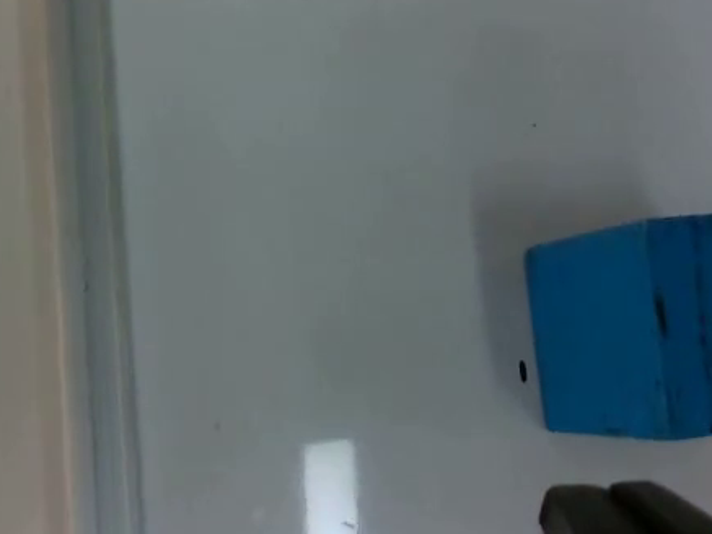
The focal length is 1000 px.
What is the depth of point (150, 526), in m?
0.242
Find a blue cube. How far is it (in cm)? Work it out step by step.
Location: (628, 300)
Edge pixels: (626, 224), (643, 437)
Span in pixels = sqrt((643 - 626)^2 + (437 - 224)^2) = 214 px
Physical span: about 4.8 cm
Distance = focal length * physical span / span in pixels = 1000 * 4.8 / 214 = 22.4 cm
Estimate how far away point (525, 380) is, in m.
0.271
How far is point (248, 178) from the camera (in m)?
0.259
